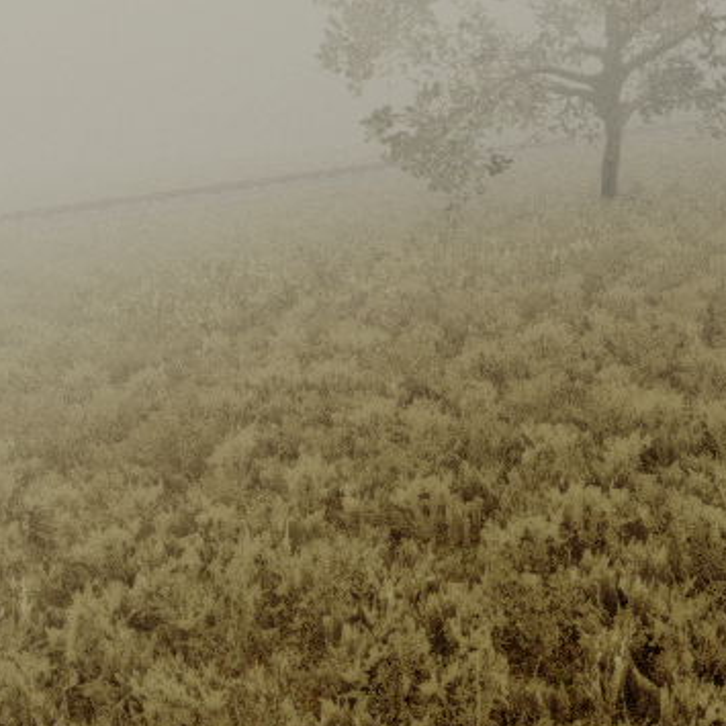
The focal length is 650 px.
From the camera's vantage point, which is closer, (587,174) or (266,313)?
(266,313)

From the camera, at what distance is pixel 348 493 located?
609 cm

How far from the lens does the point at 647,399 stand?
6.44 m

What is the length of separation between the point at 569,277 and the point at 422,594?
279 inches

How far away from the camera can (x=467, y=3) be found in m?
17.3

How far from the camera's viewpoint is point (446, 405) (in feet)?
25.5

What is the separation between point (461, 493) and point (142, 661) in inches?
115

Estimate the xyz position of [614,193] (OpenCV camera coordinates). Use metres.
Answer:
(6.76, -4.59, 16.84)

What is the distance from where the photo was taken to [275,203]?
24357 mm

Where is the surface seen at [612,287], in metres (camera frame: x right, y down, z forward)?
(4.30, -1.35, 11.05)

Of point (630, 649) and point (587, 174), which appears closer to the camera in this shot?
point (630, 649)

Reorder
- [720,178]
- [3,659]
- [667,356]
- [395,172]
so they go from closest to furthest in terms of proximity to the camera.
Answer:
[3,659] < [667,356] < [720,178] < [395,172]

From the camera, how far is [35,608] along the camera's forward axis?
211 inches

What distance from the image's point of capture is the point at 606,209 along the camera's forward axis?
1579 centimetres

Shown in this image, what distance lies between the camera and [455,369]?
8243 millimetres

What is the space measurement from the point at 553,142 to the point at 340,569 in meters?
31.6

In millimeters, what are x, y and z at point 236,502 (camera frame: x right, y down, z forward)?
(-1163, 1231, 6397)

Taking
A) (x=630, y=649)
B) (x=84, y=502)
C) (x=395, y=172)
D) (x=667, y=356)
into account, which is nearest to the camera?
(x=630, y=649)

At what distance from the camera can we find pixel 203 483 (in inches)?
251

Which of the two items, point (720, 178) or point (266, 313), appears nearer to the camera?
point (266, 313)

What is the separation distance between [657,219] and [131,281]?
1198cm

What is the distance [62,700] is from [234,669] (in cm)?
107

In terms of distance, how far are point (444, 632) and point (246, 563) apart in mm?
1439
